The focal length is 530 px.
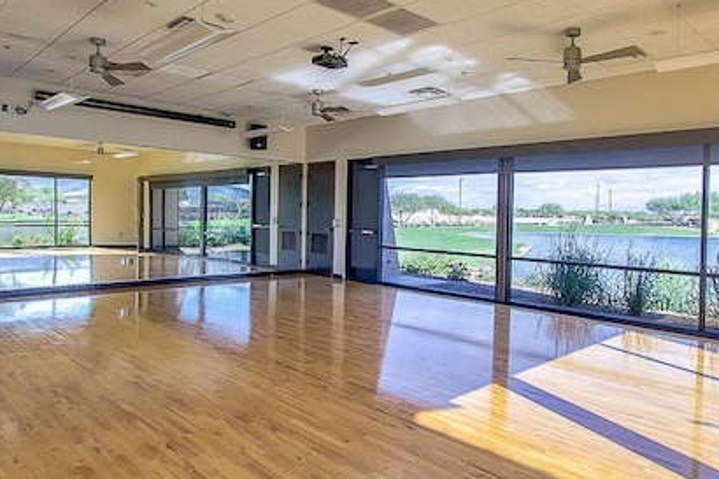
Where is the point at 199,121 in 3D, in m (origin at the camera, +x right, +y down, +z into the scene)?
(-2.99, -2.24, 10.27)

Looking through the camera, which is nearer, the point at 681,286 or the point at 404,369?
the point at 404,369

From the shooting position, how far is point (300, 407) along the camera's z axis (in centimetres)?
399

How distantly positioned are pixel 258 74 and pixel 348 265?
16.3ft

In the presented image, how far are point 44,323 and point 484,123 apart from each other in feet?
22.0

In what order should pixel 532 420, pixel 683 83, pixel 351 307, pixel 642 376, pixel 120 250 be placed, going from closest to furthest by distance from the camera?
1. pixel 532 420
2. pixel 642 376
3. pixel 683 83
4. pixel 351 307
5. pixel 120 250

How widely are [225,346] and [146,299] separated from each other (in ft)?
11.4

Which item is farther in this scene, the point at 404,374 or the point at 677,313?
the point at 677,313

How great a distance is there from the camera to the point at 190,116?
1014 centimetres

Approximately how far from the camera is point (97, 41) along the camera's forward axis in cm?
615

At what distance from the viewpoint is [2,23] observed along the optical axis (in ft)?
18.7

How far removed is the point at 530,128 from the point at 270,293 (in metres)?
5.06

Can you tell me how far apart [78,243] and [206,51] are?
25.3 ft

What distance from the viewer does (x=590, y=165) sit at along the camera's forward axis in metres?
7.46

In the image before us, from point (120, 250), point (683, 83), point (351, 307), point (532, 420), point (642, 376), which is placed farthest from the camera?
point (120, 250)

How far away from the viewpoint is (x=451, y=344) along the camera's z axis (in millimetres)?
5826

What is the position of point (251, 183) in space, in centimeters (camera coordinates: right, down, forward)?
(-239, -129, 1224)

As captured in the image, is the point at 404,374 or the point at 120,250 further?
the point at 120,250

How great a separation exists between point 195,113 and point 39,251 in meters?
4.70

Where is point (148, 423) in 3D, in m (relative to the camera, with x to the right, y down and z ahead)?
(-1.38, 1.21, 3.74)

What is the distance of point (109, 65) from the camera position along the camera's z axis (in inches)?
230

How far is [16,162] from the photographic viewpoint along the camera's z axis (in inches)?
404

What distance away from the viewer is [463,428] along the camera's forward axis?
3570 mm
